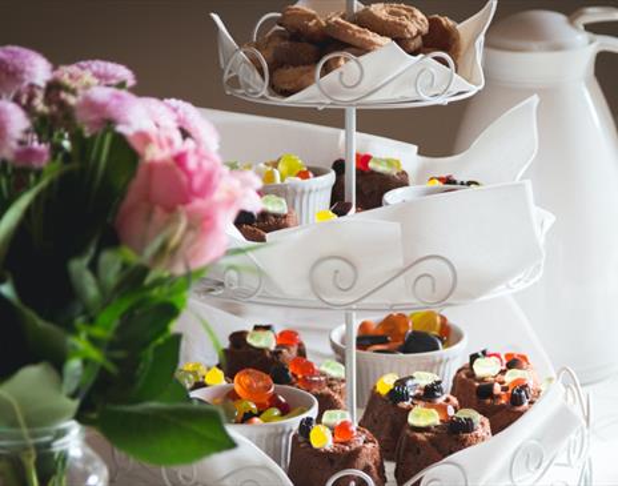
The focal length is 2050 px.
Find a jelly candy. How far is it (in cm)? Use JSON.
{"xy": [421, 342], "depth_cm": 152.7}
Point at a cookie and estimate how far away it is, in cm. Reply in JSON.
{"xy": [353, 33], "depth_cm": 134.1}
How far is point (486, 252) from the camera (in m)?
1.289
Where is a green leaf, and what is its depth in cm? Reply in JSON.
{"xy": [165, 432], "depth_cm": 100.7}
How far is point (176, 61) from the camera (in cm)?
196.1
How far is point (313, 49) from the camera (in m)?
1.363
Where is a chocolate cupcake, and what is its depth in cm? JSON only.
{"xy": [401, 404], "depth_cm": 143.7}
